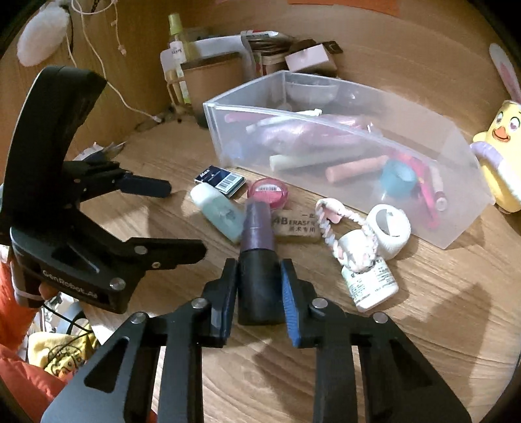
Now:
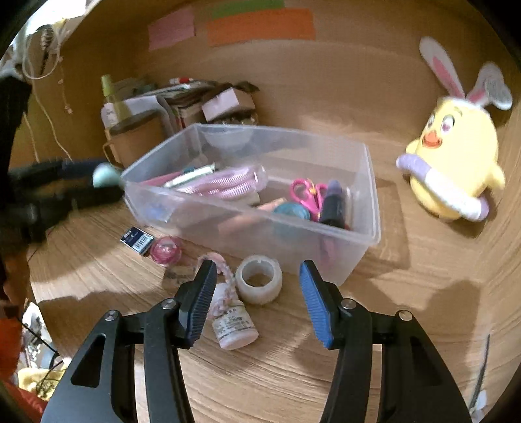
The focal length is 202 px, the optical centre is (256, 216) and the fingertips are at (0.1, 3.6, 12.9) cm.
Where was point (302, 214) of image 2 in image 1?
[408, 173]
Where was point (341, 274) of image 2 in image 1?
[451, 234]
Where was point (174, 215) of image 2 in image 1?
[283, 152]
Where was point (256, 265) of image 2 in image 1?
[385, 214]
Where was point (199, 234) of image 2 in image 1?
[304, 179]
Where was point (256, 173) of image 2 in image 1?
[368, 124]
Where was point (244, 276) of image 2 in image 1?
[378, 224]
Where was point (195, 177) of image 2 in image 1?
[302, 117]
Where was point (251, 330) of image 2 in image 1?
[396, 284]
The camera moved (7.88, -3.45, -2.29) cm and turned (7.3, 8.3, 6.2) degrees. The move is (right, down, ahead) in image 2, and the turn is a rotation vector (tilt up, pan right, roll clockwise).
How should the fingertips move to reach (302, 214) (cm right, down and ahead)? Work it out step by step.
In image 1: (408, 173)
Lens distortion: too large to triangulate
Depth ≈ 20.7 cm
Right of the camera = (x − centre x) × depth / focal length = (302 − 256) × 20.7 / 202 = 4.7 cm
Down from the camera = (y − centre y) × depth / focal length = (214 − 216) × 20.7 / 202 = -0.2 cm
Offset = (right, down, depth) − fingertips = (4.7, -0.2, 20.7) − (0.1, 3.6, 12.9) = (4.6, -3.8, 7.8) cm
Between the fingers? no
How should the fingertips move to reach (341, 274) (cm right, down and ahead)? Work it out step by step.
In image 1: (451, 234)
Lens distortion: too large to triangulate
Depth ≈ 15.2 cm
Right of the camera ≈ 7.0 cm
Down from the camera ≈ 4.8 cm
Offset = (right, down, depth) − fingertips = (7.0, 4.8, 15.2) − (0.1, 3.6, 12.9) = (6.9, 1.2, 2.3) cm
Between the fingers? no
